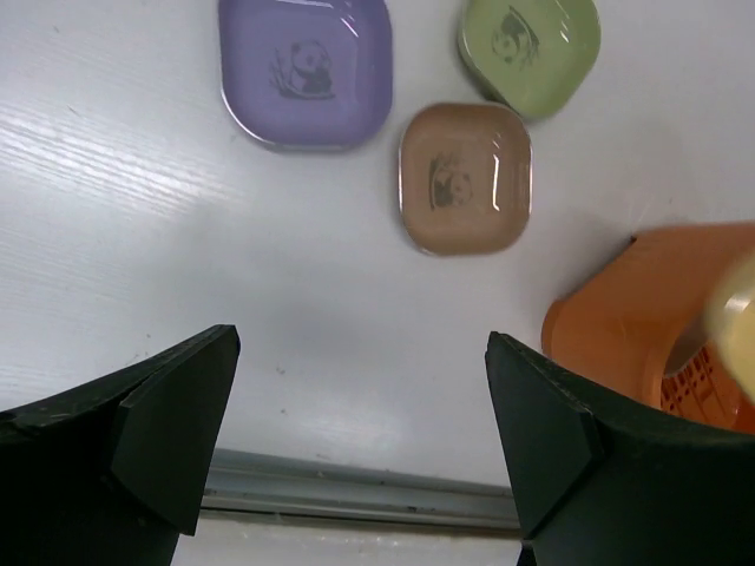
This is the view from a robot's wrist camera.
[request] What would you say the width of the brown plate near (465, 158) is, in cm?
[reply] I'd say 13.6cm.
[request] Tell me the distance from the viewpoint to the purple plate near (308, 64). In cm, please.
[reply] That's 40.0cm.
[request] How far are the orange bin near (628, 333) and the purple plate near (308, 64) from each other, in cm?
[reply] They're about 37.2cm apart.
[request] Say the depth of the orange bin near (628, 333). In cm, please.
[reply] The orange bin near (628, 333) sits about 41.7cm away.
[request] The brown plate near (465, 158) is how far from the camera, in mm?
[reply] Depth: 468mm.
